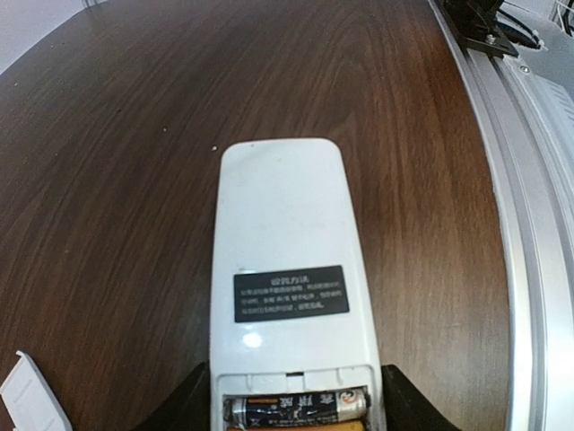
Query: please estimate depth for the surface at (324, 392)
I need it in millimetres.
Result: Maybe 74 millimetres.
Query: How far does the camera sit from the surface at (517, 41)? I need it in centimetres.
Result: Estimated at 24.9 centimetres.
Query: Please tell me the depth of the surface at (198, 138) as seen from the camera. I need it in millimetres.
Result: 163 millimetres or so.
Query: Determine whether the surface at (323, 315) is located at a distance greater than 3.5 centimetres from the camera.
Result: Yep
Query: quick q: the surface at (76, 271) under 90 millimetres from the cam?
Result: Nope
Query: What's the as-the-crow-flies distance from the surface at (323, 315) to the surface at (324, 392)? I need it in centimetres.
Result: 2.3 centimetres
